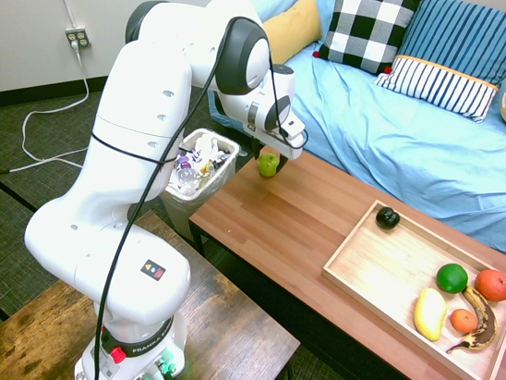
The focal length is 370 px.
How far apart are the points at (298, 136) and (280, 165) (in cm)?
12.8
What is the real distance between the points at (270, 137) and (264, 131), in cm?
2.4
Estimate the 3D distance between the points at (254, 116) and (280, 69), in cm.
14.0
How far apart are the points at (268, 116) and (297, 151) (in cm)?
20.0
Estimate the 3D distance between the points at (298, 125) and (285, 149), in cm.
8.0
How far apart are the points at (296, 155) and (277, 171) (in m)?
0.113
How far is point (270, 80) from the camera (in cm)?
90.9
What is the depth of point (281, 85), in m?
0.906
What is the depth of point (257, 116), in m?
0.890
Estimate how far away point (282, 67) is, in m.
0.934
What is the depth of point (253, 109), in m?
0.889
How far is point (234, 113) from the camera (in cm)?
91.8
